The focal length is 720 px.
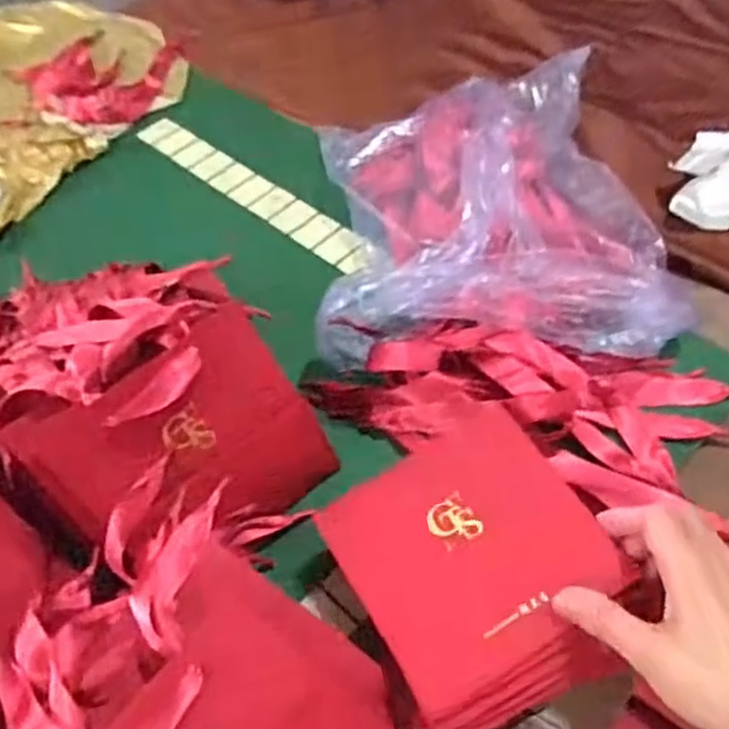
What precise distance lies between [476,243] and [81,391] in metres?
0.273

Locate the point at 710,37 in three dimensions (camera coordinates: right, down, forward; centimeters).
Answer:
(36.2, -34.0, 75.6)

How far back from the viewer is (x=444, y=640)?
387mm

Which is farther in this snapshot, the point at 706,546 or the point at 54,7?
the point at 54,7

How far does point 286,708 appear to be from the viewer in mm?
365

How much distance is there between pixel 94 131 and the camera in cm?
77.9

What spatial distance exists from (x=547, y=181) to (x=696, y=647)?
0.405m

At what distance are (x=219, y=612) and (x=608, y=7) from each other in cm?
79.0

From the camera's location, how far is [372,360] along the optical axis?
1.767ft

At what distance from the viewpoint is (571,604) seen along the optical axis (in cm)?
36.9

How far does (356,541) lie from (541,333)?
18.8cm

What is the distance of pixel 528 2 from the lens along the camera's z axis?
88.6 cm

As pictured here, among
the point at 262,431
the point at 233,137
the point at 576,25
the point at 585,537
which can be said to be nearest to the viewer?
the point at 585,537

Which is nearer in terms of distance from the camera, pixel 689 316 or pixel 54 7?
pixel 689 316

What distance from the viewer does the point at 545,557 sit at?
1.313 ft

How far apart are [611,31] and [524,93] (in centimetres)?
21.7

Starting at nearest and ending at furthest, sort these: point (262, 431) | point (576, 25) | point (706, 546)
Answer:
point (706, 546) → point (262, 431) → point (576, 25)

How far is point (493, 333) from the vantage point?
505mm

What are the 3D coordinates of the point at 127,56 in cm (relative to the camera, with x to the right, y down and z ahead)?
(-26.4, -34.4, 87.6)

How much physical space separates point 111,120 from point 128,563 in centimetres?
53.5

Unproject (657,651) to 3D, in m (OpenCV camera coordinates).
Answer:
(0.144, 0.141, 0.333)

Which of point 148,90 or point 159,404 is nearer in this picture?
point 159,404

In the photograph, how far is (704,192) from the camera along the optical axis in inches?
24.32
